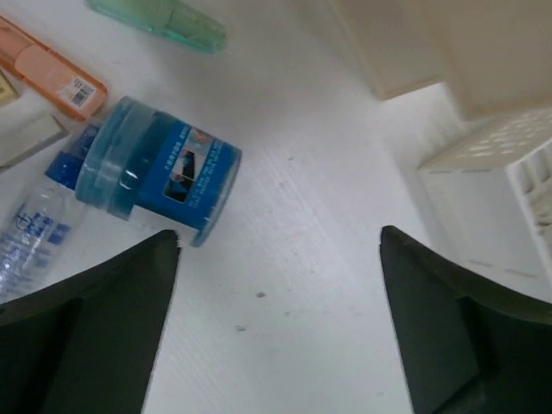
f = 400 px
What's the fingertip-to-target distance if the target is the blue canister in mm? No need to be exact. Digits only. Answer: 85
